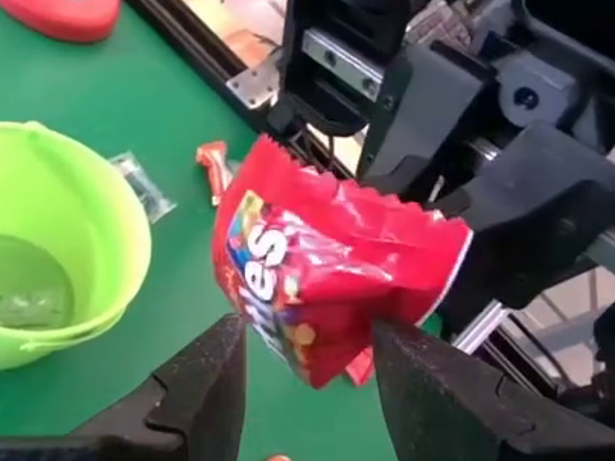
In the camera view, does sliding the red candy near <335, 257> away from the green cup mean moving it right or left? Right
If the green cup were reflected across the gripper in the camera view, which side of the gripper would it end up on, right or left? Right
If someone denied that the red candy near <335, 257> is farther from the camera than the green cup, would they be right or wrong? Right
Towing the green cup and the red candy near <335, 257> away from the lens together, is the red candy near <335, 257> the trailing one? Yes
